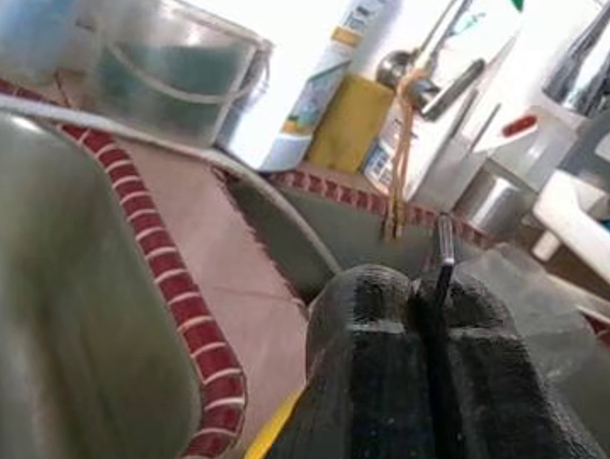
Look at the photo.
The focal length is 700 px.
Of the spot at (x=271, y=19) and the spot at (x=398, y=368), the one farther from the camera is the spot at (x=271, y=19).
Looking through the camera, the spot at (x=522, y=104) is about 804mm away.
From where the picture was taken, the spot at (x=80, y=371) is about 419mm away.
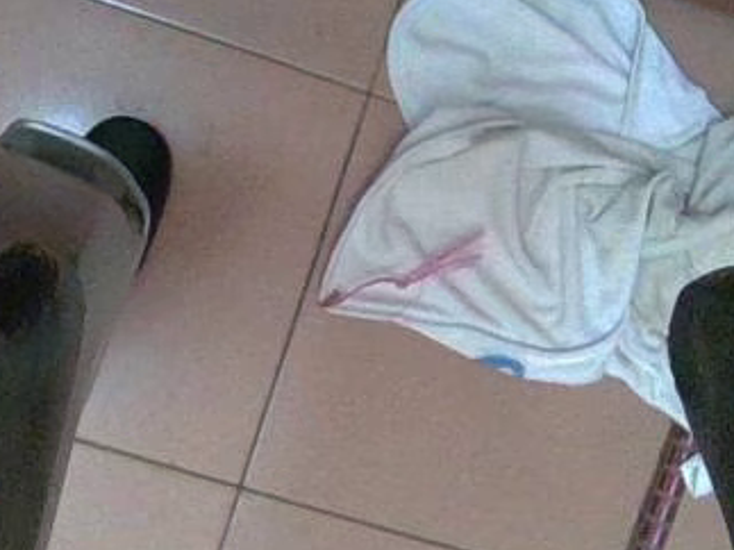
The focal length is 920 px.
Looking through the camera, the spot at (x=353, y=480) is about 691mm away.
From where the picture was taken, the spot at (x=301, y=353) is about 669mm away.
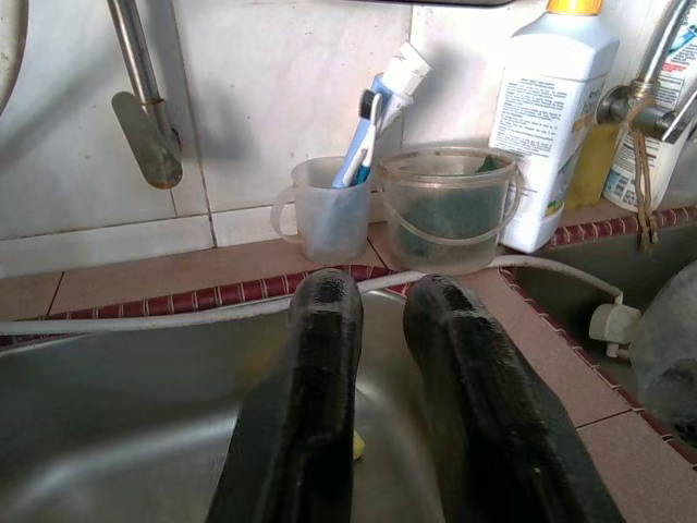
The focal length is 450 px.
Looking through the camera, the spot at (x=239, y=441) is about 60mm away.
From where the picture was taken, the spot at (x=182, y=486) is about 393mm away.
